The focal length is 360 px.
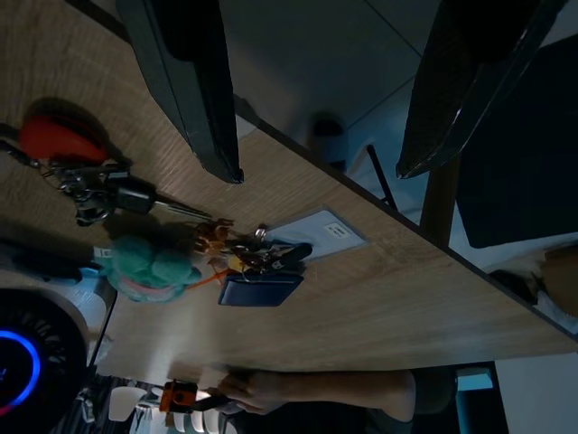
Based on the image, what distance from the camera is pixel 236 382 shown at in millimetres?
838

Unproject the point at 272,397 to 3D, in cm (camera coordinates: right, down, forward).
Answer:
(-4.7, 39.8, 80.7)

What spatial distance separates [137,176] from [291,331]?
1.188 feet

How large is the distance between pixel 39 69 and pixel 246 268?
0.199 m

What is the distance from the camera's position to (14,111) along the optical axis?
19.4 cm

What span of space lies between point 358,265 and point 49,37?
26.3cm

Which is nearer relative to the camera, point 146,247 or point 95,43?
point 95,43

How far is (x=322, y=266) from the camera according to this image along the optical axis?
1.093 ft

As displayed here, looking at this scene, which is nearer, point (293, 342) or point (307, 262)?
point (307, 262)

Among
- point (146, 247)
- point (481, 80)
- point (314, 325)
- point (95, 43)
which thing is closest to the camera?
point (481, 80)

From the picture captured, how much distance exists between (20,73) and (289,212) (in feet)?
0.549

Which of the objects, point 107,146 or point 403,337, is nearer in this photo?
point 107,146

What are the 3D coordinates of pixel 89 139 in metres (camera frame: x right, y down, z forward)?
(-0.114, -0.044, 0.204)

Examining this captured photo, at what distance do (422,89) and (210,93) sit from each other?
54 mm

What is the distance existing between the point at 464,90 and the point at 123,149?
0.195 meters

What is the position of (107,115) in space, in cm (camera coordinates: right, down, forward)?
(-9.8, -5.4, 19.2)

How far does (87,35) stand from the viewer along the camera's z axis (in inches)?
6.11

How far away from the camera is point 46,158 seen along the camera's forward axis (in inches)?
8.34

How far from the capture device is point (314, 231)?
0.282 metres

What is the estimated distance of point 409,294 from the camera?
0.374 m

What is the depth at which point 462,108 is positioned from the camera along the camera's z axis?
0.246 ft

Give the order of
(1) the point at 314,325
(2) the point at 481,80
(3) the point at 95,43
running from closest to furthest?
(2) the point at 481,80 → (3) the point at 95,43 → (1) the point at 314,325

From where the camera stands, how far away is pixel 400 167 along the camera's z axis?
0.113 metres
